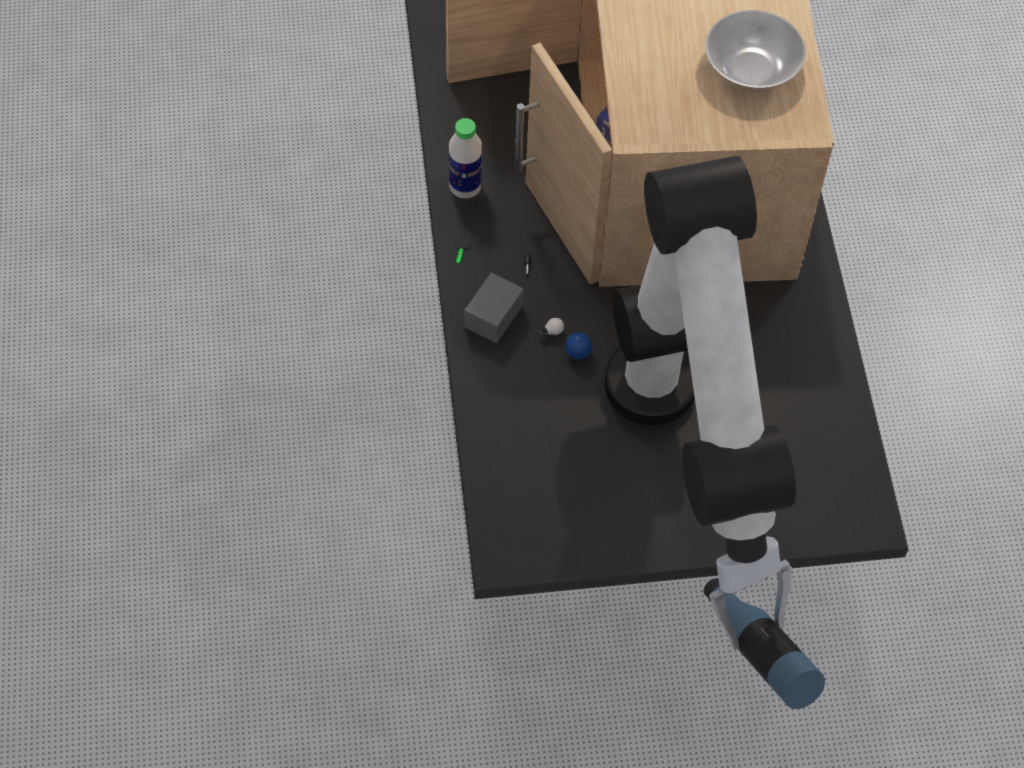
### Distance from camera: which is greater, the bulb at (552,327) or the bottle at (772,652)?
A. the bottle
B. the bulb
B. the bulb

### Do you think point (253,205) or the block at (493,307) is closer to the camera?
A. point (253,205)
B. the block at (493,307)
B. the block at (493,307)

### Which has the larger depth value, point (413,238) or the bowl at (755,50)?
A. the bowl at (755,50)
B. point (413,238)
B. point (413,238)

### Work out how far point (575,214) is from the camera's viewpoint.
A. 5.3m
B. 2.9m
C. 9.6m
D. 17.4m
B. 2.9m

### what depth is point (820,249) at
A. 3.0m
B. 1.3m
C. 2.0m
D. 0.9m
A. 3.0m

